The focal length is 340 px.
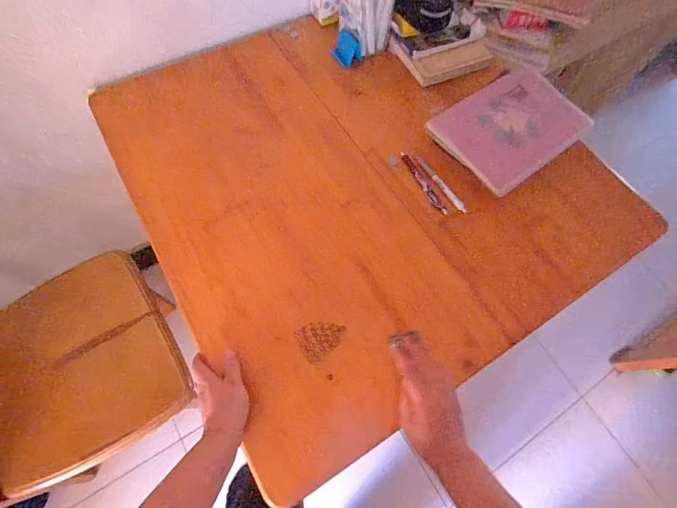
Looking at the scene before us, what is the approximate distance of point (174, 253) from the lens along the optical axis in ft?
1.78

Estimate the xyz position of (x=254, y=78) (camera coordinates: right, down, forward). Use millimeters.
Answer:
(-170, -356, 699)

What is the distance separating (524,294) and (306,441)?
1.261 ft

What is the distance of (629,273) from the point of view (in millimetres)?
1292

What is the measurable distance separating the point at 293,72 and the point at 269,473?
70.9 cm

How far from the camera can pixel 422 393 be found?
44.1cm

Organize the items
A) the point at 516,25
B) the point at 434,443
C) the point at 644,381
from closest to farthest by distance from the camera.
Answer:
1. the point at 434,443
2. the point at 516,25
3. the point at 644,381

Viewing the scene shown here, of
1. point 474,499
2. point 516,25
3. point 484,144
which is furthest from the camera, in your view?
point 516,25

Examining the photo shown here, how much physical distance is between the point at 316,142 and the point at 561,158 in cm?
43.2

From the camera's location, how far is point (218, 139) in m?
0.64

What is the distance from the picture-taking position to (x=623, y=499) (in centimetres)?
119.8

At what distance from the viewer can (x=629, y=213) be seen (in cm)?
60.0

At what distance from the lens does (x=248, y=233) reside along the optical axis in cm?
58.0

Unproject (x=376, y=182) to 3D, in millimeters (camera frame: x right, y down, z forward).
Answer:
(67, -127, 615)

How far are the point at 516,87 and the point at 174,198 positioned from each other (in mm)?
651

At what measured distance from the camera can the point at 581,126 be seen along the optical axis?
620mm

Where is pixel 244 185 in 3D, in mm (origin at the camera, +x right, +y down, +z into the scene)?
(-167, -121, 610)

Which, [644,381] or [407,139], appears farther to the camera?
[644,381]

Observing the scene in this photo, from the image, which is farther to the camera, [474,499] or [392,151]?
[392,151]

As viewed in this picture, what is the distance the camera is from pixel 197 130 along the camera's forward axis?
63.6 cm

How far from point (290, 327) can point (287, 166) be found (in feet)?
0.96

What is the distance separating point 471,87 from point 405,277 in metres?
0.41

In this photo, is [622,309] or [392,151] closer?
[392,151]
